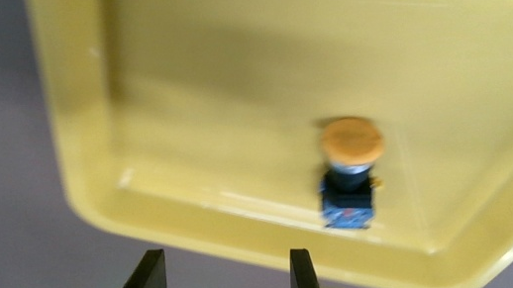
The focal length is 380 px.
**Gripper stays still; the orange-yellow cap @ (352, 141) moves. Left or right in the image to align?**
left

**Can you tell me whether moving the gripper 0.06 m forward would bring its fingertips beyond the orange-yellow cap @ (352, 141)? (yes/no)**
no

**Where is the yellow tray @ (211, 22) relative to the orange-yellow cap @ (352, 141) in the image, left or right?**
left

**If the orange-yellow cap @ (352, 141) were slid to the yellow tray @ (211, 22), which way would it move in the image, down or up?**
up

